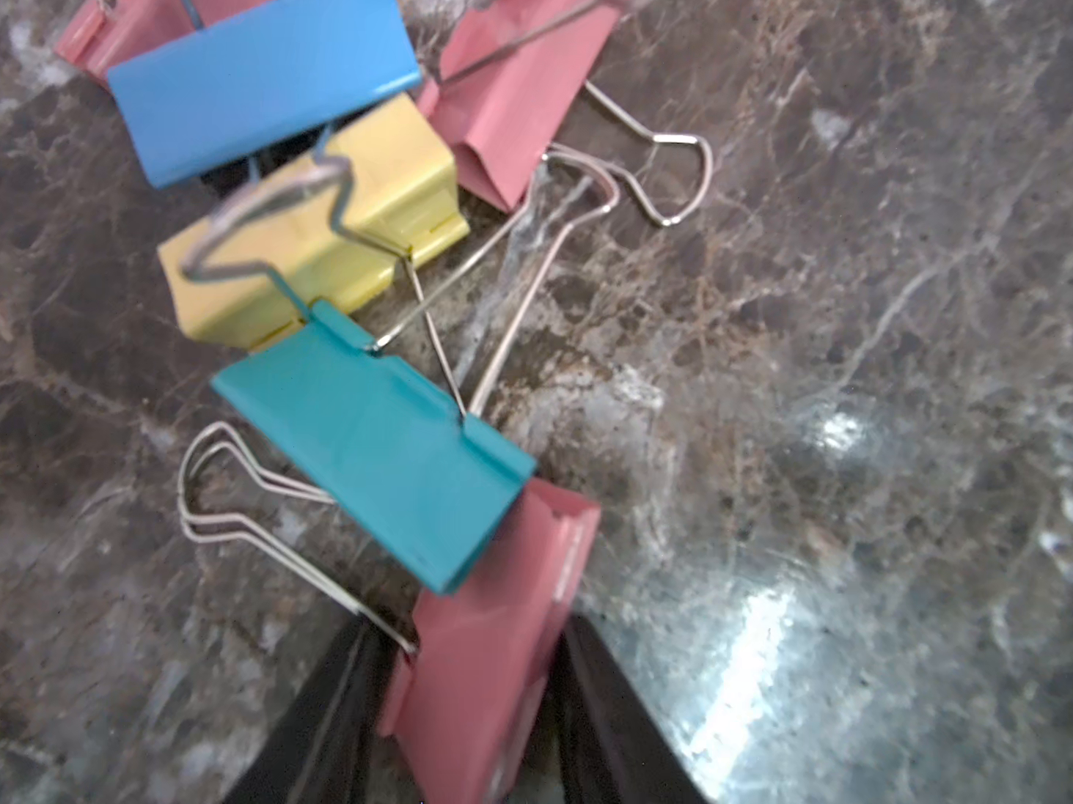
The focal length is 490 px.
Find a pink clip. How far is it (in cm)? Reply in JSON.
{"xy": [466, 692], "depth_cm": 8.1}
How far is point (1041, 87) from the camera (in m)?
0.10
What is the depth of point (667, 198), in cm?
10.2
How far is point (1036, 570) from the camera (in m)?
0.10
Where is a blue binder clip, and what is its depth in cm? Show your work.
Location: (309, 57)
Edge pixels: (127, 127), (401, 18)
Span in the image = √((401 − 127)² + (127 − 18)²) = 295 px
Real span ≈ 4.9 cm
Distance from the camera = focal length × real span / span in the image = 490 × 4.9 / 295 = 8.1 cm
